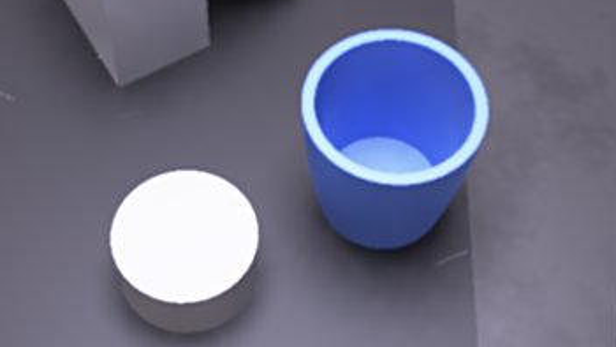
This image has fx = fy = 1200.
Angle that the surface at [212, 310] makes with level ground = 90 degrees
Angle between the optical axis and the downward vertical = 30 degrees
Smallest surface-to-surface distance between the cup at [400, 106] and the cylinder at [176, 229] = 2.0 cm
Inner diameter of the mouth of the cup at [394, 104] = 4.5 cm
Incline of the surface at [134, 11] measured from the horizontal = 90 degrees
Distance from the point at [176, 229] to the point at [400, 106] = 7.9 cm
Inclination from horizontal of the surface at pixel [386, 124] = 80 degrees
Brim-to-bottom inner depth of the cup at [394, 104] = 4.5 cm
